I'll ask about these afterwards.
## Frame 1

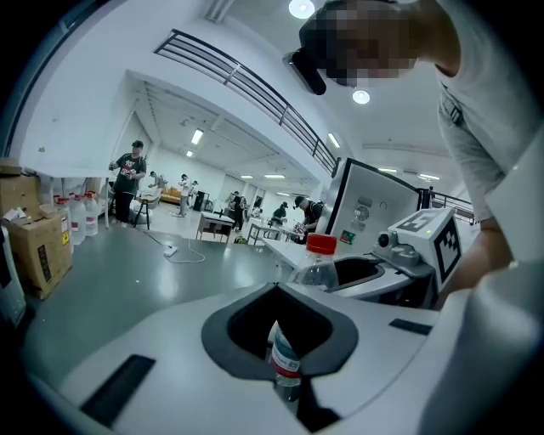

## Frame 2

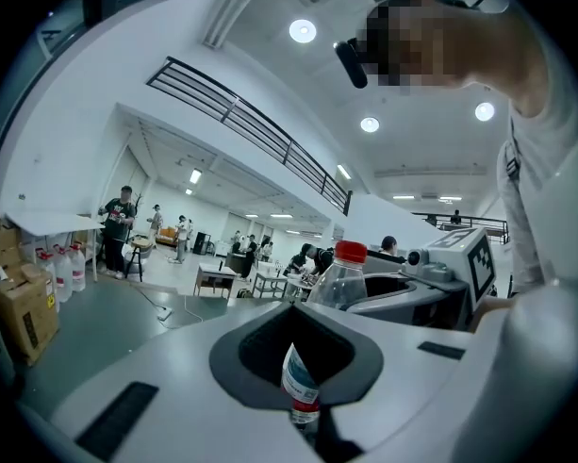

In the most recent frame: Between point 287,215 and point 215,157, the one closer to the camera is point 215,157.
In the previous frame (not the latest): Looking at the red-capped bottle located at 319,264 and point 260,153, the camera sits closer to the red-capped bottle located at 319,264.
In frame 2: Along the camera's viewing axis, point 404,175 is 16ft out.
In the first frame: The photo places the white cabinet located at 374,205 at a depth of 2ft.
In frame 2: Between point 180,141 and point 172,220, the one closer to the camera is point 180,141.
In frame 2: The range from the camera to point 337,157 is 15ft.
